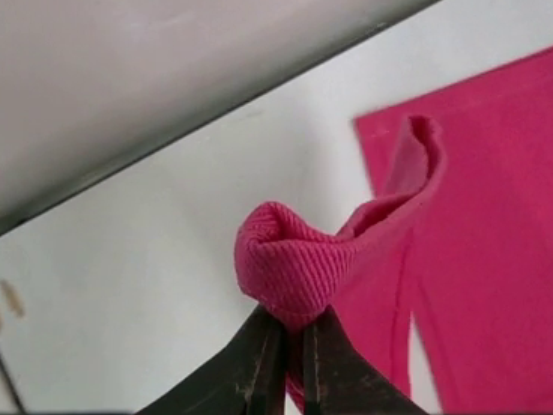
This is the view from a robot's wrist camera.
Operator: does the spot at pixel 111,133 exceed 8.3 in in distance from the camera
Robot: Yes.
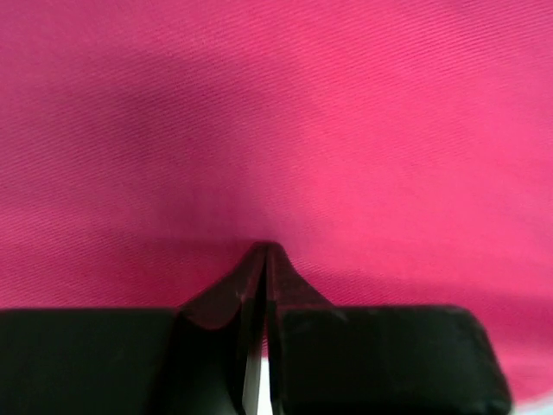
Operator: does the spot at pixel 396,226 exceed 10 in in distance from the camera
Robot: No.
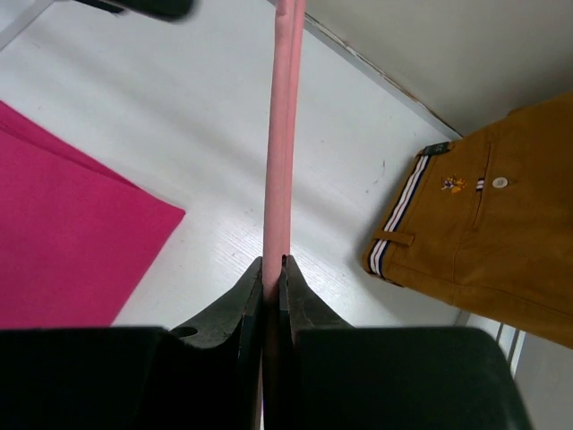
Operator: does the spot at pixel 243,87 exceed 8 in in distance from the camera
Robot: Yes.
